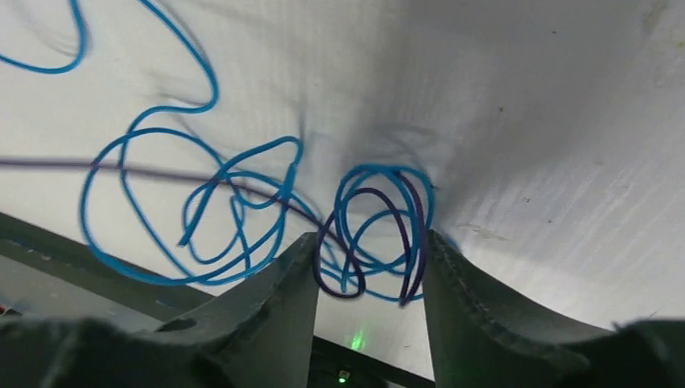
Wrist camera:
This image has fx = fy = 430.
Between the point at [94, 0] and the point at [563, 245], what's the distance (cm)? No need to be exact. Around 16 cm.
Tell me the distance from the viewpoint to the point at [94, 0]. I need it in cm. No need to be exact. The depth is 13 cm.
Looking at this photo, is the point at [127, 287] or the point at [648, 184] farther from where the picture was taken? That would be the point at [127, 287].
The point at [106, 223] further away than the point at [309, 291]? Yes or no? Yes.
For this image, determine the depth of the point at [563, 245]. I need it in cm. No need to be exact. The point at [563, 245] sits about 13 cm away.
Does the point at [101, 183] lie beyond 10 cm of the camera? Yes or no? Yes.
